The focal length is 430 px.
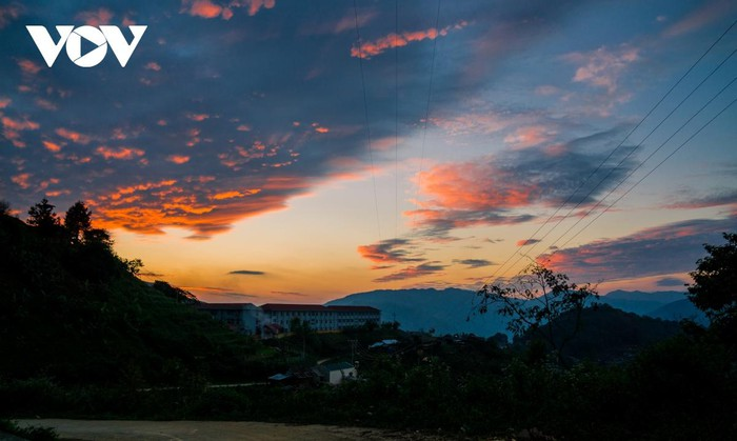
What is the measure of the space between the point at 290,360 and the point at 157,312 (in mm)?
22862

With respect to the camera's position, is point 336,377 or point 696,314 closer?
point 696,314

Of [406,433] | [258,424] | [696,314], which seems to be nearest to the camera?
[406,433]

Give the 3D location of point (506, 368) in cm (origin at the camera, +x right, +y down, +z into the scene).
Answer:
(536, 574, 1647)

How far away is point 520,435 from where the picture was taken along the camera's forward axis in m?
12.1

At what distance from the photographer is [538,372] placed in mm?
15734

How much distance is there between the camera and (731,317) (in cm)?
2381

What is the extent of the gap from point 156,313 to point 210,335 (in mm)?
9594

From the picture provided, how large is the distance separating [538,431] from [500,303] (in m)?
15.9

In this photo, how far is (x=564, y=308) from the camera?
87.4ft

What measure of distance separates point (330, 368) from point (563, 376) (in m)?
51.7

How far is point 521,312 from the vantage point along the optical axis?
86.9ft

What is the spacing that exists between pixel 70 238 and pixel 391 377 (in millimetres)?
74978

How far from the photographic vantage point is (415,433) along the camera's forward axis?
13719 mm

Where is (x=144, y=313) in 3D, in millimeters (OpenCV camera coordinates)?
(-34029, 14092, 64750)

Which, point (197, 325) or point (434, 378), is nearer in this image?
point (434, 378)

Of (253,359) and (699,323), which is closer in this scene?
(699,323)

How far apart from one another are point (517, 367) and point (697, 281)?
20557 millimetres

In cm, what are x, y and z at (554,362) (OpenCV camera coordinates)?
(906, 693, 2075)

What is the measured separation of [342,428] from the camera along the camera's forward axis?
14.8 metres

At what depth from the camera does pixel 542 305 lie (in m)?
26.5

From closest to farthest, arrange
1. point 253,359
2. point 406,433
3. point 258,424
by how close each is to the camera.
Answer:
1. point 406,433
2. point 258,424
3. point 253,359

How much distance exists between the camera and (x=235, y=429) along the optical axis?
50.5ft
